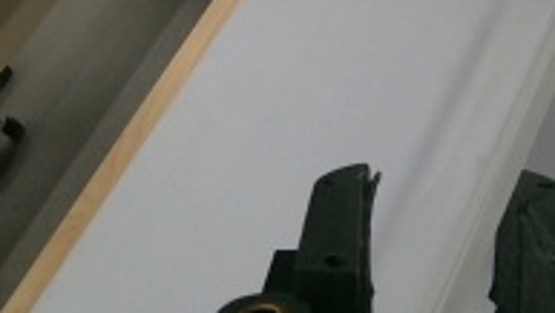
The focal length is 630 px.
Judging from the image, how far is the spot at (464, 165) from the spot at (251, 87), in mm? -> 183
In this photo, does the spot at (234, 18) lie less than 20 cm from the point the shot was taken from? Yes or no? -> No
